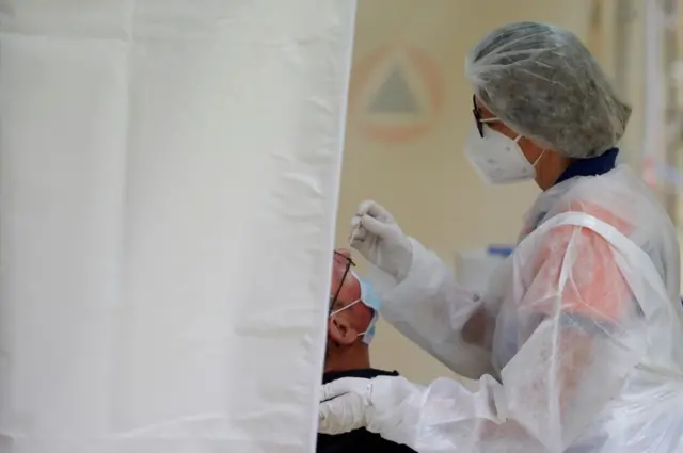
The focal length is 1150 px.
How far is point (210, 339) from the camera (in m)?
1.32
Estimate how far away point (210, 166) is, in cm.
130.7
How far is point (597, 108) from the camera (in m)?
1.66
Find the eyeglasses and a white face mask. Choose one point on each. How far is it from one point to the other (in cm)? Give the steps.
Eyeglasses: pixel (346, 272), depth ≈ 177.8 cm
White face mask: pixel (498, 158), depth ≈ 173.9 cm
Difference in the image plane ≈ 28.9 cm
Depth difference = 177.8 − 173.9 = 3.9 cm
Total distance = √(difference in the image plane² + depth difference²) = √(28.9² + 3.9²) = 29.2 cm
